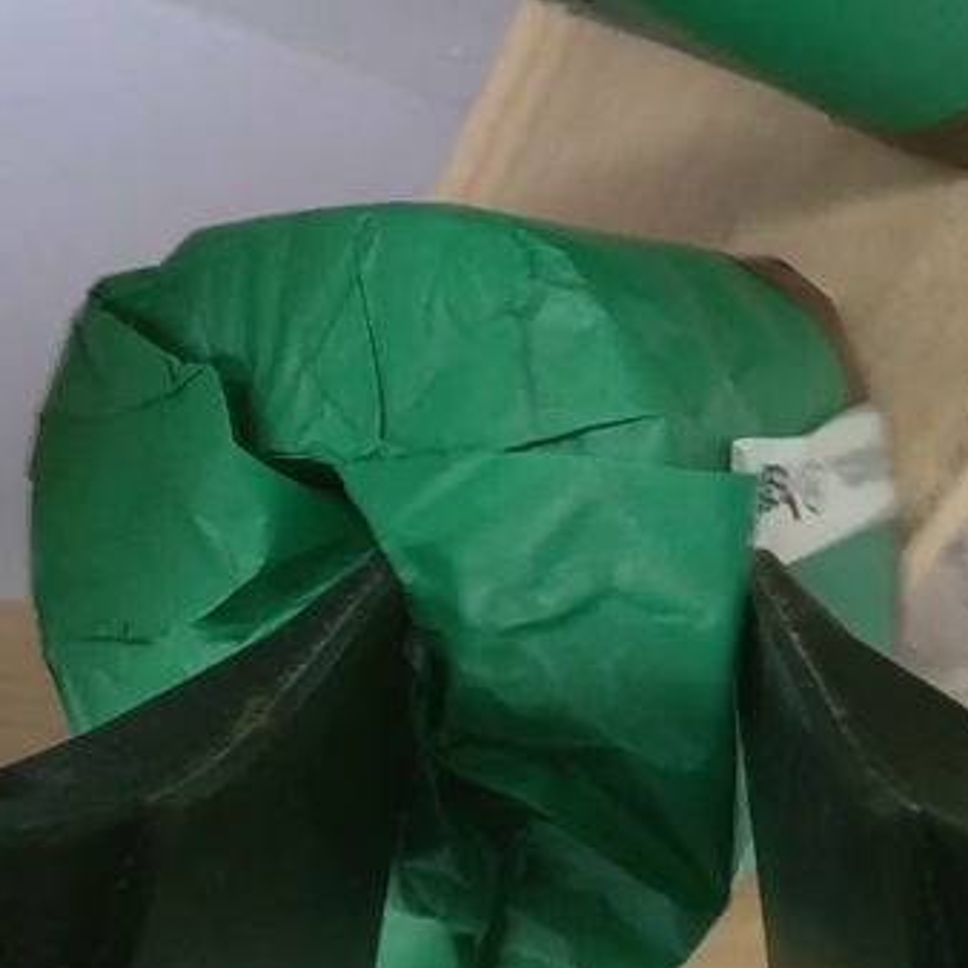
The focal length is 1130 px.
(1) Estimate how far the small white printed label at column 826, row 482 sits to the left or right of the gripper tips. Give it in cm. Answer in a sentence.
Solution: The left/right displacement of the small white printed label at column 826, row 482 relative to the tool tip is 3.7 cm to the right.
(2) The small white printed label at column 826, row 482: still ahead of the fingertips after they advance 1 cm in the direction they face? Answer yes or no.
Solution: Yes
